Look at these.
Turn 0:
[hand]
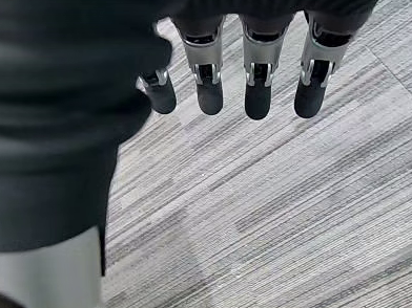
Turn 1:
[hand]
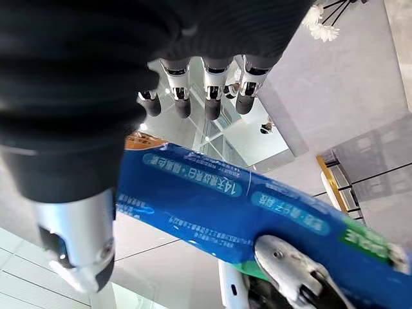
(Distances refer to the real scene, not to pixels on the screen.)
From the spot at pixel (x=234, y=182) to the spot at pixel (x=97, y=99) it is 0.099 meters.
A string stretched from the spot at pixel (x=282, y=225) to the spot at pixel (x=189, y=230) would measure 0.059 meters.
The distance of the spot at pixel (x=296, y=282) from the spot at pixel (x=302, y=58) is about 0.519 meters.
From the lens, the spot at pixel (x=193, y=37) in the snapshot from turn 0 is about 0.141 meters away.
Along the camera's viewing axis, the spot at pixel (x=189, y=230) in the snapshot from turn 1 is 0.132 meters out.
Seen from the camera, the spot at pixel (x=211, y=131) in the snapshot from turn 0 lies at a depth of 0.787 meters.
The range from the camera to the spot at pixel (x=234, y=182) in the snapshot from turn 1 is 0.134 meters.
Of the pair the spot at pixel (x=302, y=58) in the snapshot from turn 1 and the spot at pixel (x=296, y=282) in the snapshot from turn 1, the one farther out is the spot at pixel (x=302, y=58) in the snapshot from turn 1.
